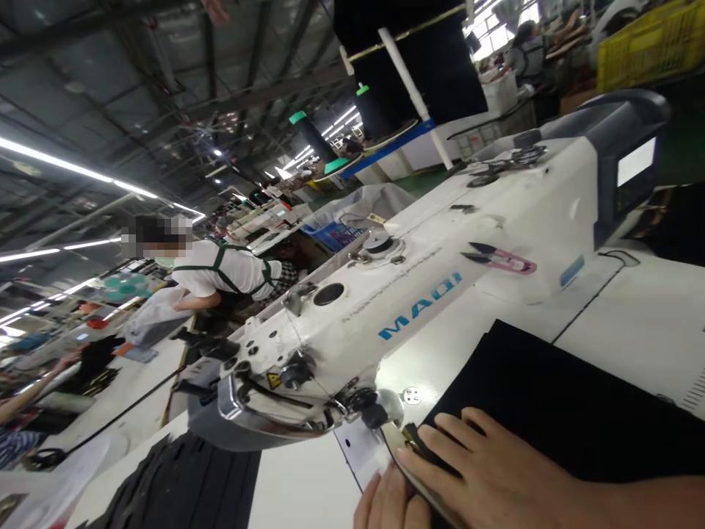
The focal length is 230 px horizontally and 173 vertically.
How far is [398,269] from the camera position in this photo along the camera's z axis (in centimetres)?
17.8

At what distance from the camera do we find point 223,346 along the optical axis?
0.183 meters

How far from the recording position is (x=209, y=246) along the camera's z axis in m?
1.335

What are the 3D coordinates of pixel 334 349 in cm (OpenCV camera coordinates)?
(-1.3, 8.3, 16.9)

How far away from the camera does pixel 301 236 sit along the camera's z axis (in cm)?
198.0

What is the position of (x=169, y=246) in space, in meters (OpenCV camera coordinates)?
(-1.017, -0.137, 1.363)

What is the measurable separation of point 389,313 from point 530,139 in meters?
0.228

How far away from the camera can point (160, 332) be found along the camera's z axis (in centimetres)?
130.5

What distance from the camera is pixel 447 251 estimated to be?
18.0 cm

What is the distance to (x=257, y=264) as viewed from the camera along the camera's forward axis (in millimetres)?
1452

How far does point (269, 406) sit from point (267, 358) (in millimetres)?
42

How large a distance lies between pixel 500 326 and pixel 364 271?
0.687 feet

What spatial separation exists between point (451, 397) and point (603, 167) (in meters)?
0.374

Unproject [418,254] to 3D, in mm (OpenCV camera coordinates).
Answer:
(54, -11, 181)

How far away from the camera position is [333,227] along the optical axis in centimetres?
141.6

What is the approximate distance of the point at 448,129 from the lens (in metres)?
2.545

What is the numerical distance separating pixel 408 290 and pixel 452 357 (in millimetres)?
222
